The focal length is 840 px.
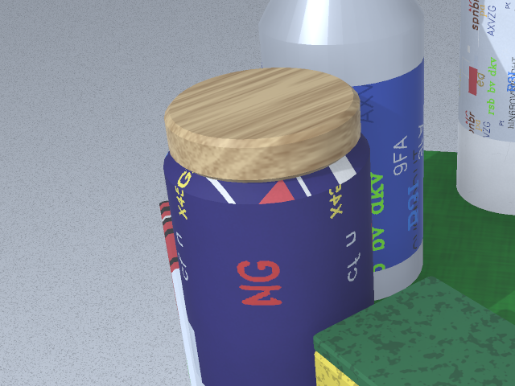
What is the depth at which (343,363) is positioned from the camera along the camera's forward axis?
0.269 metres

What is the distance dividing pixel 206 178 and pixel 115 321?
4.020 ft

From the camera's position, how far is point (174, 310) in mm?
1461

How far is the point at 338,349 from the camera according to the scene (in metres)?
0.274

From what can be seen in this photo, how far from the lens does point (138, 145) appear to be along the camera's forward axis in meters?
2.087

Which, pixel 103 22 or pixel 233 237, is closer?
pixel 233 237

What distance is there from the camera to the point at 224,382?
0.994 ft

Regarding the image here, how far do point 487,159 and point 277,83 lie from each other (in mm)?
159

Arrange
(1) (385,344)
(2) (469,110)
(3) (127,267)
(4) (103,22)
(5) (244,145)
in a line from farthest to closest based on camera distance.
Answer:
(4) (103,22)
(3) (127,267)
(2) (469,110)
(1) (385,344)
(5) (244,145)

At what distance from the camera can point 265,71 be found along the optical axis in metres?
0.305

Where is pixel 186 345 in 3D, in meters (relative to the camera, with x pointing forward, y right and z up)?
(0.351, -0.030, -0.064)

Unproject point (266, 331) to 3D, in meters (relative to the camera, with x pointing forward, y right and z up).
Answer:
(0.283, 0.003, -0.047)

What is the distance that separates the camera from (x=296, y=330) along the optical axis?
28.3 cm

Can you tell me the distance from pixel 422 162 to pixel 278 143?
120 millimetres

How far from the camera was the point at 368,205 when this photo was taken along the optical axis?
0.940 ft

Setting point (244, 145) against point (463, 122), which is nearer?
point (244, 145)

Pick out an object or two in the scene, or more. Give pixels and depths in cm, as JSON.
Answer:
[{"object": "jar", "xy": [268, 219], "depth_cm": 26.2}]

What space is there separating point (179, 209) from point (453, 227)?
181mm
